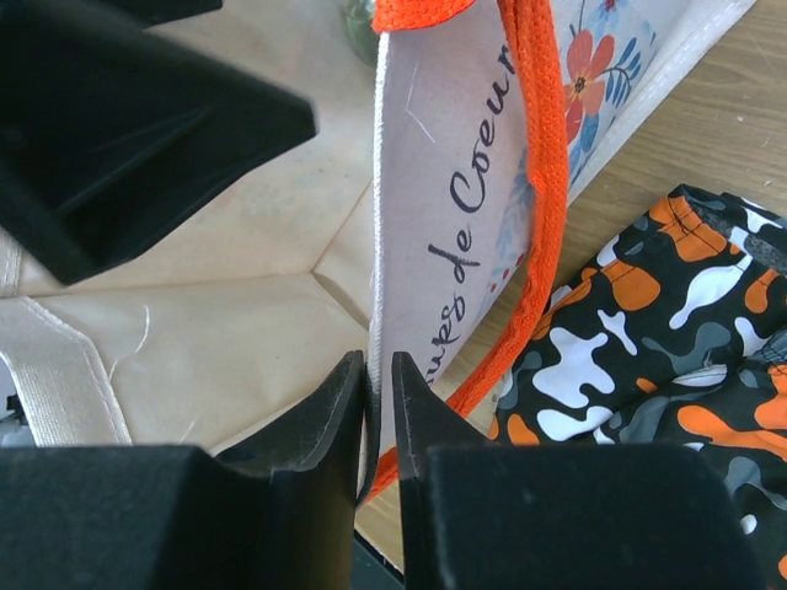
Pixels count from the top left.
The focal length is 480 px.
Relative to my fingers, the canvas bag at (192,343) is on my left.
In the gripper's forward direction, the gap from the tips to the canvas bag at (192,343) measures 7 centimeters.
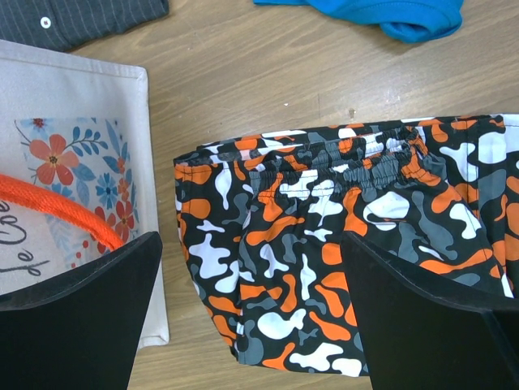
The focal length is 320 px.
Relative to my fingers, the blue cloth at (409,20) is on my right.
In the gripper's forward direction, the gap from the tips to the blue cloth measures 19 centimeters.
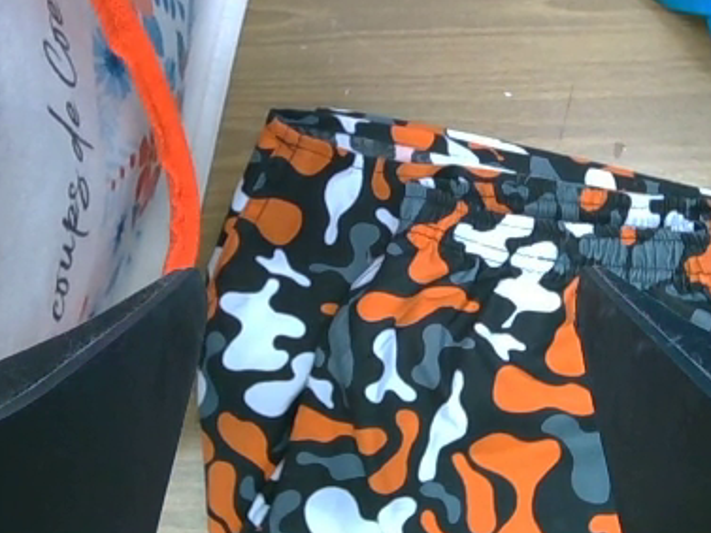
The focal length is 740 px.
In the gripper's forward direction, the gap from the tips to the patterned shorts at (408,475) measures 5 centimeters.
